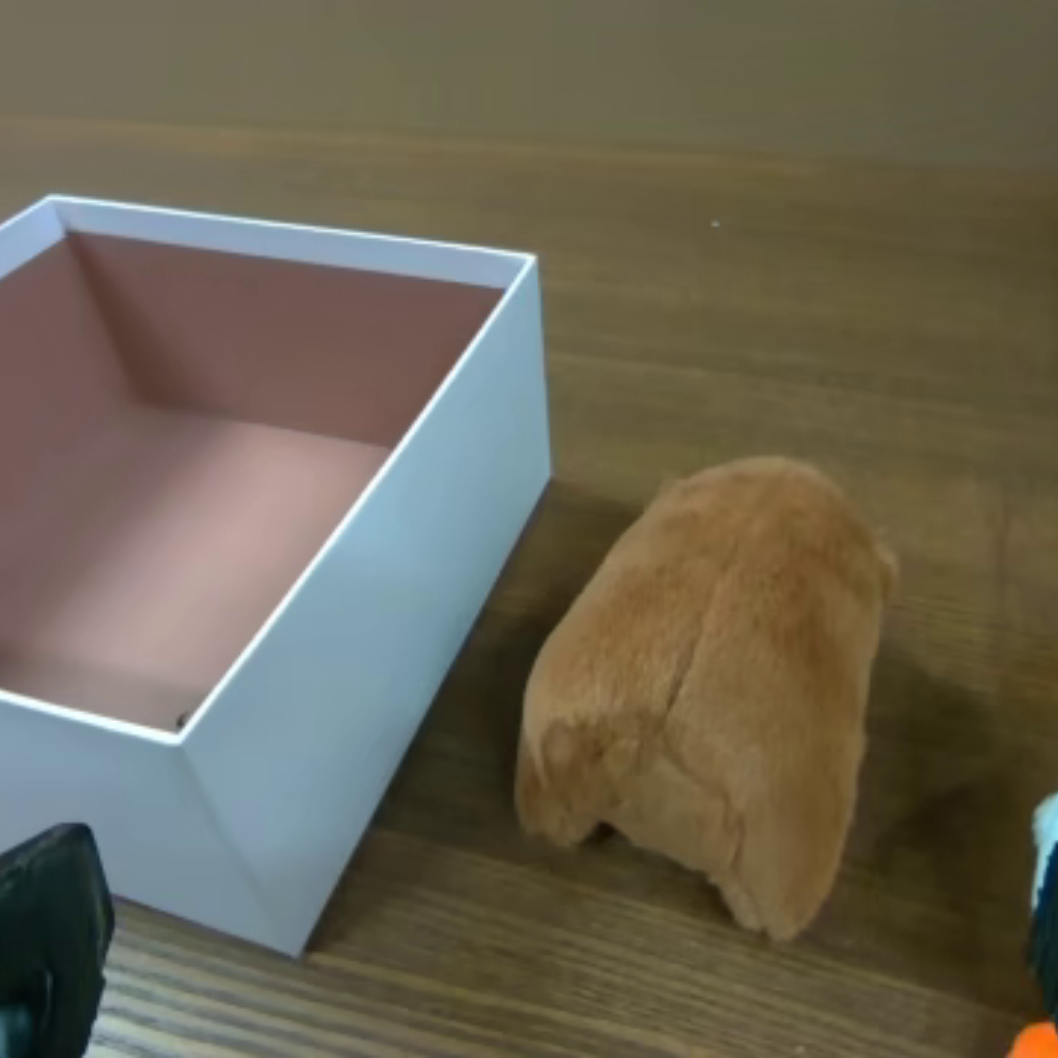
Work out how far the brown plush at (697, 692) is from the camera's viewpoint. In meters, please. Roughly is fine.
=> 0.20 meters
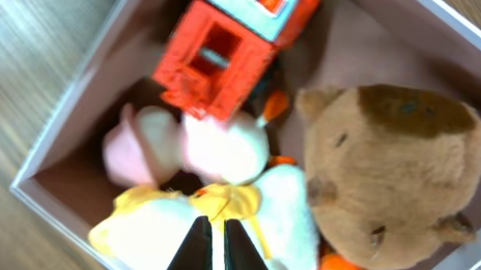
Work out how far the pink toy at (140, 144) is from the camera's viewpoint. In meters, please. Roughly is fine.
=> 0.19 meters
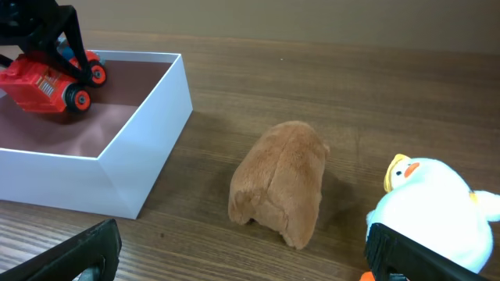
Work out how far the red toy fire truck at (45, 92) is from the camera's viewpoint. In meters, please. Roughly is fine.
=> 0.26 meters
